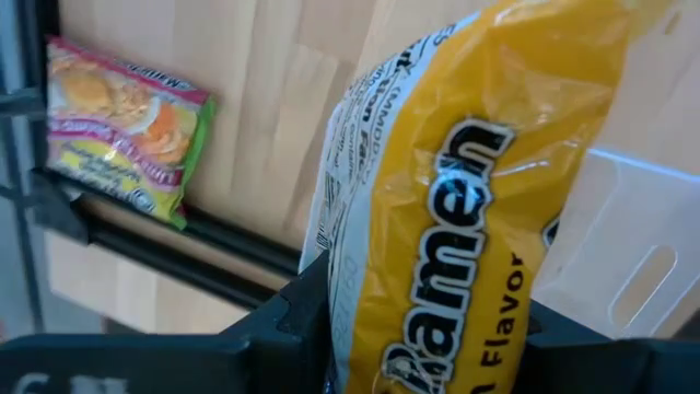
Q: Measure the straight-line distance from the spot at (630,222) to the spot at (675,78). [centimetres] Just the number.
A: 9.7
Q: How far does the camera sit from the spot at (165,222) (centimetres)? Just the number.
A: 31.4
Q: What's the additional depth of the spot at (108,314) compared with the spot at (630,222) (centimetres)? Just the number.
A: 15.5
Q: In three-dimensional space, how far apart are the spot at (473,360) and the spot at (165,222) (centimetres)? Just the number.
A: 31.7
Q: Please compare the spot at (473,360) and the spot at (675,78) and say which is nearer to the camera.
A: spot at (473,360)
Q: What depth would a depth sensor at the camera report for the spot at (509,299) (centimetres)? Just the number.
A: 5.5
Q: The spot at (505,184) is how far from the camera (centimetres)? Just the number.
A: 5.5
